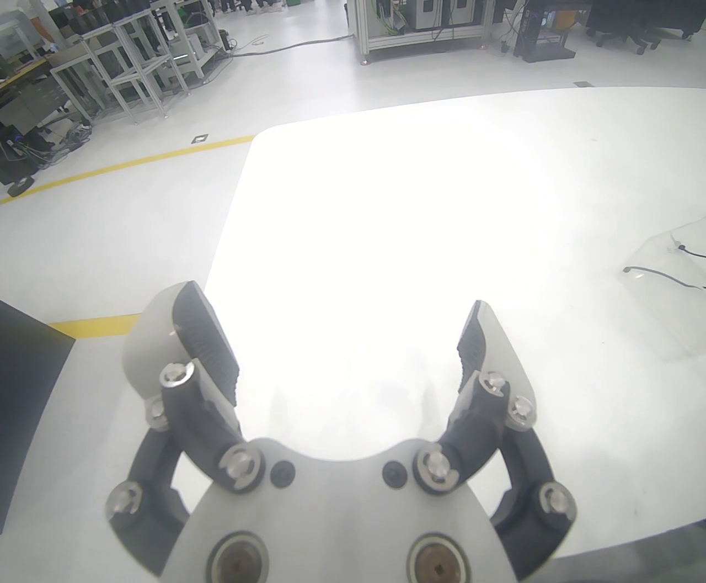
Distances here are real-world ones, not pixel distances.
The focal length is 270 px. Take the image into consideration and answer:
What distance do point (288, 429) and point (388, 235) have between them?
0.715ft

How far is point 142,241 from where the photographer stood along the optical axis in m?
1.471

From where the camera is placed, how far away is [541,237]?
268mm

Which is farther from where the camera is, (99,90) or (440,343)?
(99,90)

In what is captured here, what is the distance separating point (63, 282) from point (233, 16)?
733.5 centimetres

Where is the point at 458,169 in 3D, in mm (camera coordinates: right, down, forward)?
(156, -164, 350)

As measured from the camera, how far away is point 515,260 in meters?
0.257

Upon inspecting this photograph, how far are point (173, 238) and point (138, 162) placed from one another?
117.6 cm

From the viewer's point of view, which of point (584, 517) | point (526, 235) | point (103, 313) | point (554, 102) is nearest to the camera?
point (584, 517)

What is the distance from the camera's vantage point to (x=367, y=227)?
0.312 meters

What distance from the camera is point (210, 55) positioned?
120.70 inches

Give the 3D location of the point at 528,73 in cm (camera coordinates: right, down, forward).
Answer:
(152.7, -178.8, 200.7)

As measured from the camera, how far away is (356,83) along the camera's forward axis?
7.482 feet

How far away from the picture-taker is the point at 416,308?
0.801ft

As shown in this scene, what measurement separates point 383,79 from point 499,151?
2.544m

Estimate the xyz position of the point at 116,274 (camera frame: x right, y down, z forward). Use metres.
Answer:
(-1.217, -0.092, 1.359)

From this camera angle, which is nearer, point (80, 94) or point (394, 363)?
point (394, 363)

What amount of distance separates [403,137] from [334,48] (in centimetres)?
367.0

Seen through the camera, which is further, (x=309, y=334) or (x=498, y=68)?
(x=498, y=68)

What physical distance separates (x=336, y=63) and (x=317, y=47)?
0.781m

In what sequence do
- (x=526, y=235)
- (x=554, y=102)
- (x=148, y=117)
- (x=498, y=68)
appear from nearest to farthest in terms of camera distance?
(x=526, y=235) < (x=554, y=102) < (x=498, y=68) < (x=148, y=117)

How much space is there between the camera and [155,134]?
2.306m

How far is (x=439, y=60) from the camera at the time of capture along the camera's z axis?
7.748ft
